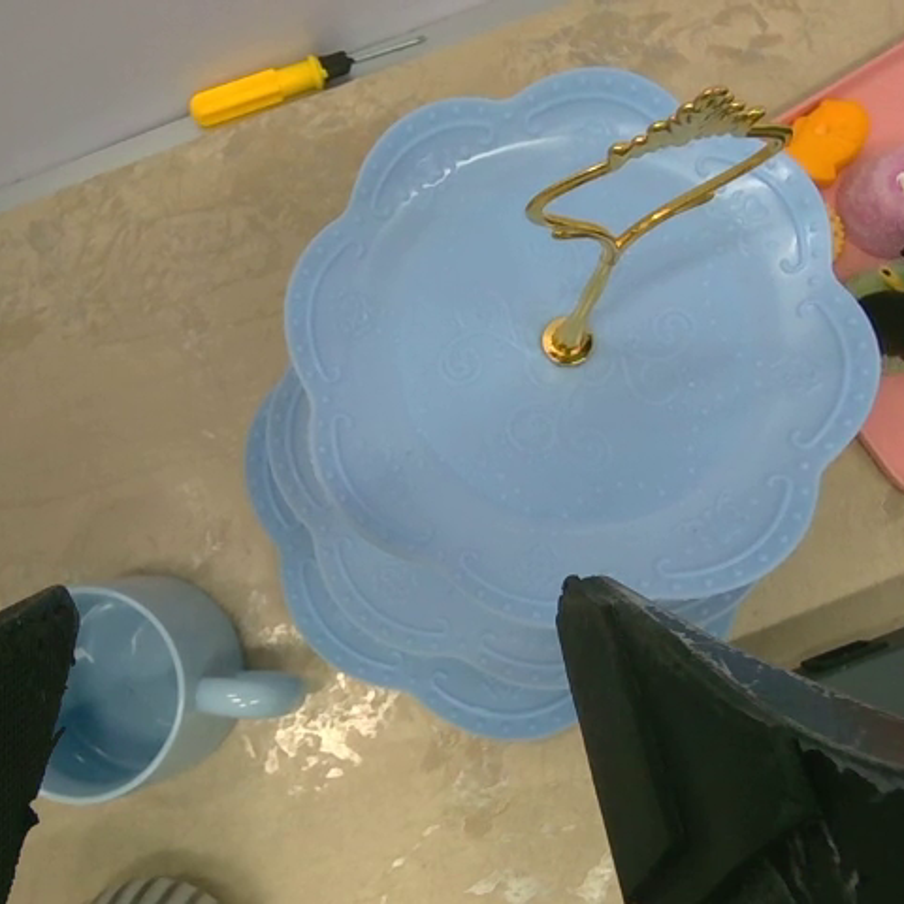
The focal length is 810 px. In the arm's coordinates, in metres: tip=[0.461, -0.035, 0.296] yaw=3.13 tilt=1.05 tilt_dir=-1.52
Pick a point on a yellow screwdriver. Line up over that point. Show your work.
Yellow screwdriver: pixel (274, 85)
Spot straight below the gripper: (388, 617)
Offset right in the picture ≈ -0.079 m
Offset up in the picture ≈ 0.314 m
Picture right, in the arm's axes = (cos(yaw), sin(yaw)) = (cos(3.13), sin(3.13)) = (-1.000, 0.012)
Picture up, in the arm's axes = (-sin(yaw), cos(yaw)) = (-0.012, -1.000)
Move = offset right * picture right + offset up * picture up = -0.079 * (-1.000, 0.012) + 0.314 * (-0.012, -1.000) = (0.075, -0.315) m
Goal = tip + move = (0.461, -0.035) + (0.075, -0.315) = (0.536, -0.350) m
Length of the move = sqrt(0.075^2 + (-0.315)^2) = 0.324 m
Already lined up (within 0.02 m)? 0.324 >= 0.02, so no
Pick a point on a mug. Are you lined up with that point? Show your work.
Mug: pixel (134, 705)
Spot straight below the gripper: (388, 617)
Offset right in the picture ≈ -0.139 m
Offset up in the picture ≈ -0.043 m
Picture right, in the arm's axes = (cos(yaw), sin(yaw)) = (cos(3.13), sin(3.13)) = (-1.000, 0.012)
Picture up, in the arm's axes = (-sin(yaw), cos(yaw)) = (-0.012, -1.000)
Move = offset right * picture right + offset up * picture up = -0.139 * (-1.000, 0.012) + (-0.043) * (-0.012, -1.000) = (0.140, 0.041) m
Goal = tip + move = (0.461, -0.035) + (0.140, 0.041) = (0.601, 0.006) m
Length of the move = sqrt(0.140^2 + 0.041^2) = 0.146 m
Lined up (within 0.02 m)? 0.146 >= 0.02, so no
